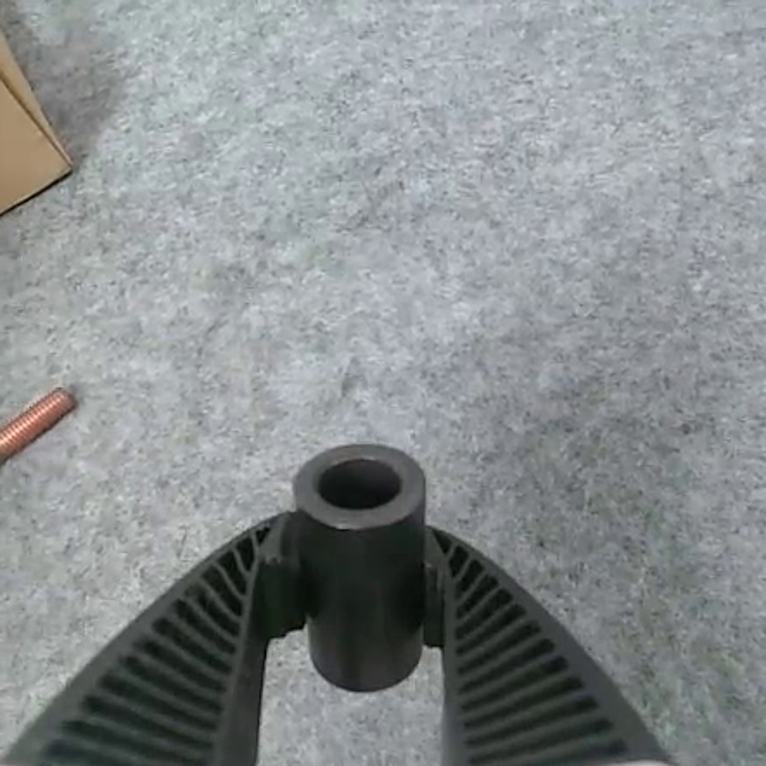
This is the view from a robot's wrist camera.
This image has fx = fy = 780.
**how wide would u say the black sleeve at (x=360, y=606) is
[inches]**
Best guess: 0.8in.

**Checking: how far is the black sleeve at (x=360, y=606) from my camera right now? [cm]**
12.0cm or so.

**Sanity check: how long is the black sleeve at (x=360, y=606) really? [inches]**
It's 1.6in long.

